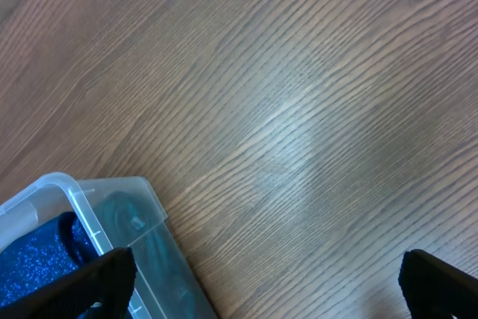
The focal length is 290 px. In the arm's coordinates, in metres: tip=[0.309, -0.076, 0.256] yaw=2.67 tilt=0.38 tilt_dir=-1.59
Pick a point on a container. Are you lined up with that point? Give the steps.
Container: at (168, 297)
Spot straight below the gripper: (305, 167)
Gap right in the picture ≈ -0.157 m
Gap up in the picture ≈ -0.154 m
Picture right, in the arm's axes = (cos(yaw), sin(yaw)) = (cos(2.67), sin(2.67)) = (-0.891, 0.454)
Picture up, in the arm's axes = (-sin(yaw), cos(yaw)) = (-0.454, -0.891)
Move = gap right × picture right + gap up × picture up = -0.157 × (-0.891, 0.454) + (-0.154) × (-0.454, -0.891) = (0.210, 0.066) m
Goal = tip + move = (0.309, -0.076) + (0.210, 0.066) = (0.519, -0.010) m
Length of the move = √(0.210² + 0.066²) = 0.220 m
Lined up (within 0.02 m)? 0.220 ≥ 0.02, so no
